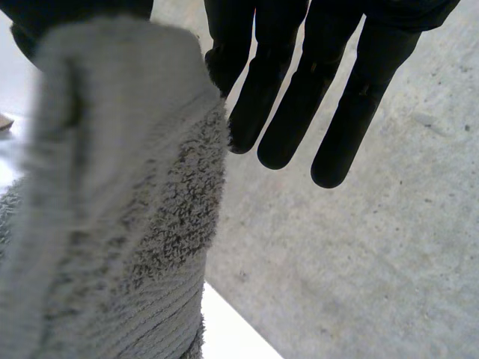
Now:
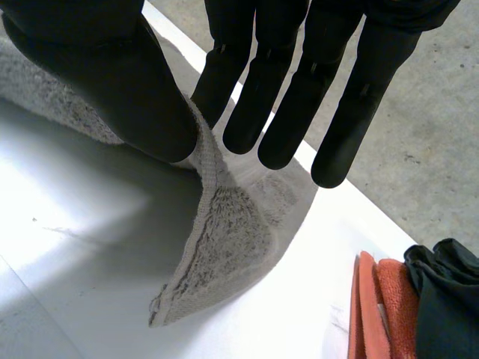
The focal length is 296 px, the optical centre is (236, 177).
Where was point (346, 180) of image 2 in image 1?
[274, 352]
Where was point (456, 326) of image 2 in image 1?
out of view
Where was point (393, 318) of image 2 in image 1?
out of view
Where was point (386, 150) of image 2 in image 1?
[304, 324]
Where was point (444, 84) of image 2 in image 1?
[339, 271]
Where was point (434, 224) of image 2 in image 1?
out of view
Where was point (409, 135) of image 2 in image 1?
[321, 311]
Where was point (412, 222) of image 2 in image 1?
out of view
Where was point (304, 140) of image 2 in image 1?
[236, 311]
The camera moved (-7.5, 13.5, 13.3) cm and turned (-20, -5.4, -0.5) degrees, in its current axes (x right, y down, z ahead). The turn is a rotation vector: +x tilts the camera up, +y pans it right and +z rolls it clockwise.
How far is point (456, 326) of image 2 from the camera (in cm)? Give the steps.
In image 1: out of view, so can't triangulate
Depth ≈ 20.9 cm
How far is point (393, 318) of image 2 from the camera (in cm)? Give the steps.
In image 1: out of view, so can't triangulate
Depth ≈ 25.3 cm
